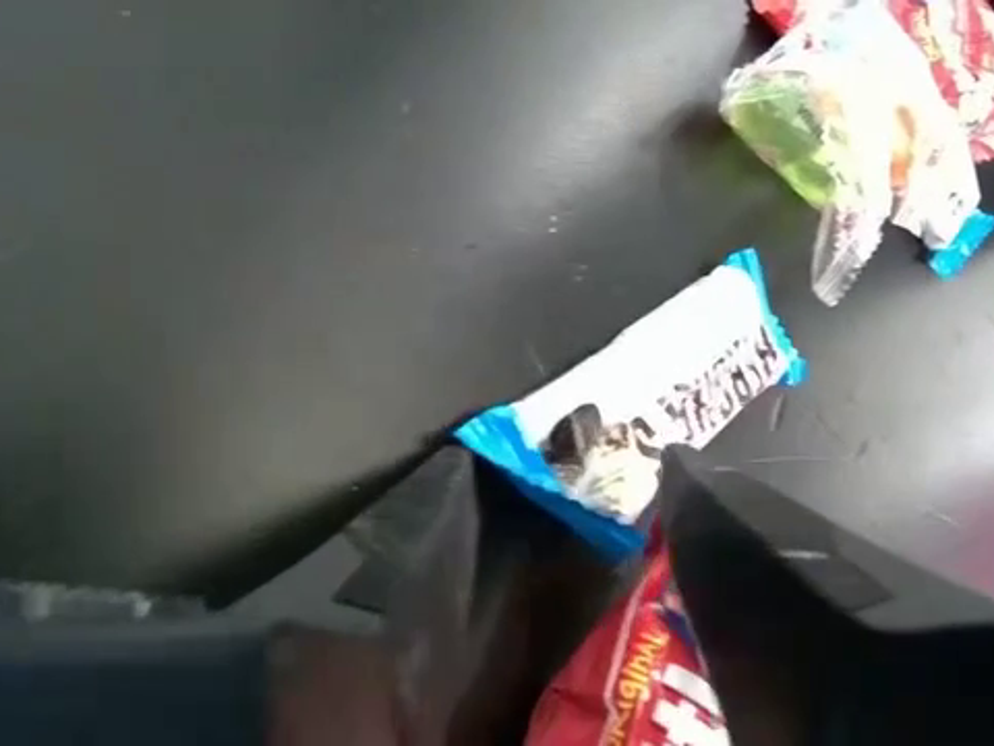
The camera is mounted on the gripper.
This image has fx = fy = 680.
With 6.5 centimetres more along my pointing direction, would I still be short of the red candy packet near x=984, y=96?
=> yes
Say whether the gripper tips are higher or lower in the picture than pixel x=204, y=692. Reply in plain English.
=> The gripper tips are higher in the picture.
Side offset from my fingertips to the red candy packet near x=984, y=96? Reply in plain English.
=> Around 14.5 centimetres to the right.
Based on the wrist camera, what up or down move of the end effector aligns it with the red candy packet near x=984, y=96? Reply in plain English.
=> Estimate: 6.3 centimetres up.
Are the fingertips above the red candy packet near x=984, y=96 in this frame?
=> No.
